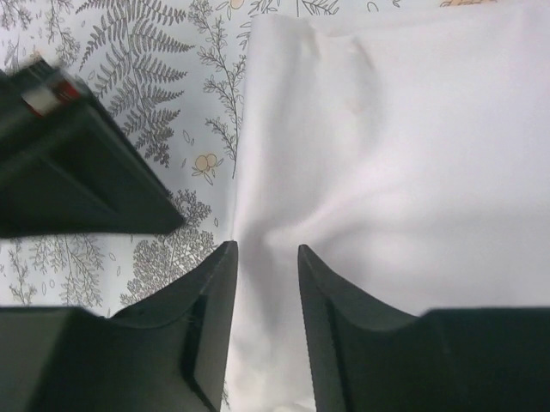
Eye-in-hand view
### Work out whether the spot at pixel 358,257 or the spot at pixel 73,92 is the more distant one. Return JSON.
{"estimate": "spot at pixel 358,257"}

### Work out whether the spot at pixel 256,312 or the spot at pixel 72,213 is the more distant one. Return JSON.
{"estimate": "spot at pixel 256,312"}

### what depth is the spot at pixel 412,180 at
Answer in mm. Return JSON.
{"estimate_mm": 154}

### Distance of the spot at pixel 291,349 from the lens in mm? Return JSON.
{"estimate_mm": 181}

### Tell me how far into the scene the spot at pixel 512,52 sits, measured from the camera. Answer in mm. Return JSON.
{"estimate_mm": 148}

